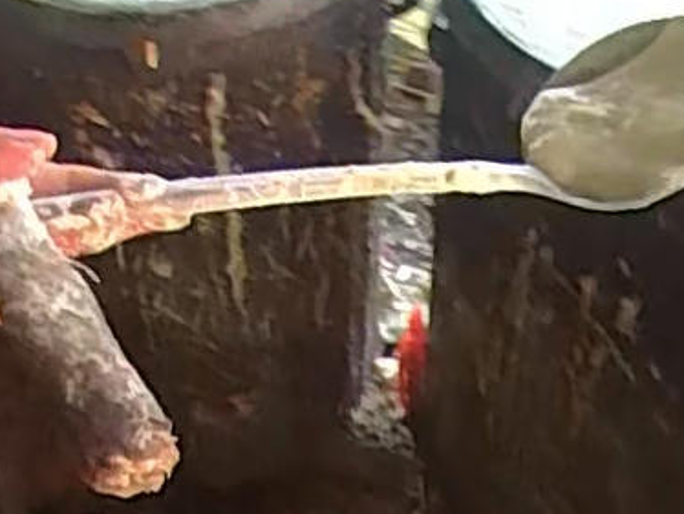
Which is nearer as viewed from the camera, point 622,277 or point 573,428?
point 622,277

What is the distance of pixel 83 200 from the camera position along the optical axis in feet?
1.27

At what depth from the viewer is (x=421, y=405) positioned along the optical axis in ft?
3.76

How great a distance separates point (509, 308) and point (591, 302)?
0.258 ft

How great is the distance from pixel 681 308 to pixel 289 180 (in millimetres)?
539

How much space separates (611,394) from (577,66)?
0.51 m

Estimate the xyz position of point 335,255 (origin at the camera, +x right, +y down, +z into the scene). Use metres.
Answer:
(-0.006, -0.002, 1.089)

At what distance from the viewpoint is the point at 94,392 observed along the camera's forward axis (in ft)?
1.00

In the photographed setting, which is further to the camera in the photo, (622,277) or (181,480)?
(181,480)

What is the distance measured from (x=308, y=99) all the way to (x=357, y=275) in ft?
0.91

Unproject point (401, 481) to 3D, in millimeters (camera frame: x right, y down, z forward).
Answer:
(66, 252, 1309)

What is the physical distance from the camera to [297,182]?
0.41m

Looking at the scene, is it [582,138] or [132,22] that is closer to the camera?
[582,138]

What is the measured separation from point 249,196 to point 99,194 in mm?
53

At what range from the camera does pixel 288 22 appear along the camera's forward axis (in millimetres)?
840

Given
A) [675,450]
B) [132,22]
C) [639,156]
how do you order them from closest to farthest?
[639,156] → [132,22] → [675,450]

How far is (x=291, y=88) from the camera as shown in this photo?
89.3 cm

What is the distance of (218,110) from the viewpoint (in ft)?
2.86

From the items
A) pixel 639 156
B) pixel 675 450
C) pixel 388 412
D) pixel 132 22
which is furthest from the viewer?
pixel 388 412

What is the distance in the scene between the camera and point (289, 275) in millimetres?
1019

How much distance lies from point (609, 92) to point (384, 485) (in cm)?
89.7

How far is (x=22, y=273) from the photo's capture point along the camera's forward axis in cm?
33.6

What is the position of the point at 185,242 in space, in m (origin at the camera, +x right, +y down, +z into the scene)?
(-0.134, -0.013, 0.983)
